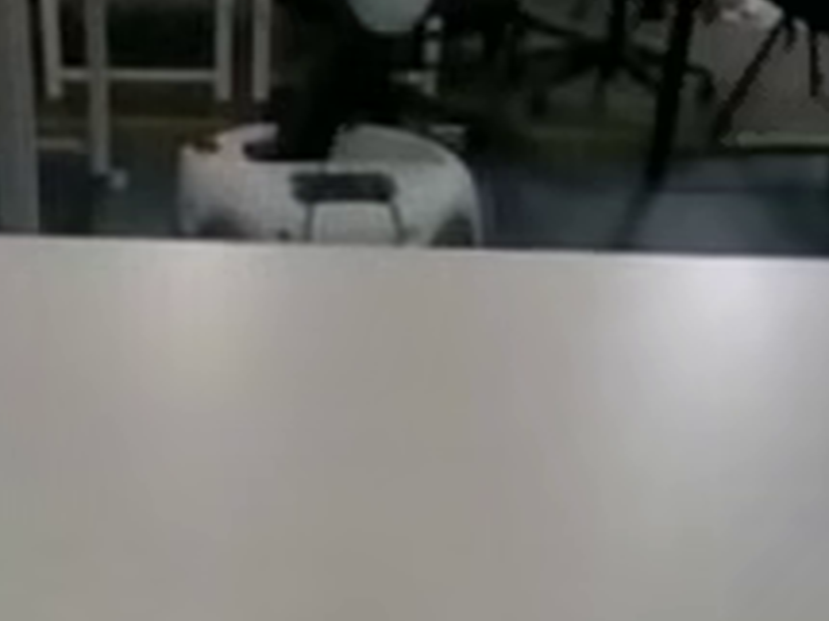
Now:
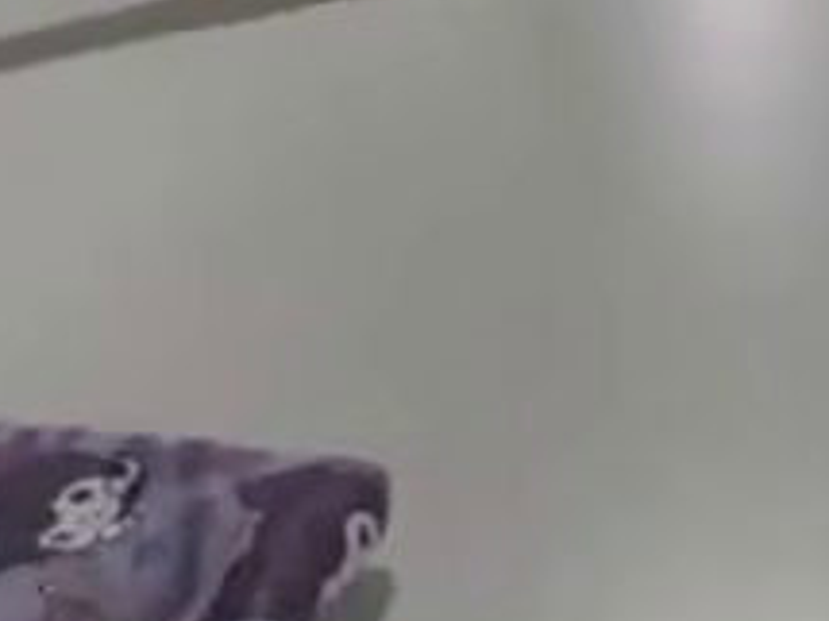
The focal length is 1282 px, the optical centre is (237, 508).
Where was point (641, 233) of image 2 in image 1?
out of view
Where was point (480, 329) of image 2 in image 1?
out of view
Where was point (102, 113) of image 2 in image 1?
out of view
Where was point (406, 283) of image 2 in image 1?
out of view
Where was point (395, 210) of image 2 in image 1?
out of view
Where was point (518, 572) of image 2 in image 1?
out of view
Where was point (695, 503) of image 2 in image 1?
out of view
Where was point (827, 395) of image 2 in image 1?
out of view
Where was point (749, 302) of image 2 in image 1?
out of view
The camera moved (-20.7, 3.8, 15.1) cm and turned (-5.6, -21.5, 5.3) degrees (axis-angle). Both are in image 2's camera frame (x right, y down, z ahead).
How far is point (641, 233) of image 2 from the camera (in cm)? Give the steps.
In image 1: out of view, so can't triangulate
Depth ≈ 32.2 cm
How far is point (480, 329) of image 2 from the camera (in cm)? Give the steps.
In image 1: out of view, so can't triangulate
Depth ≈ 30.6 cm
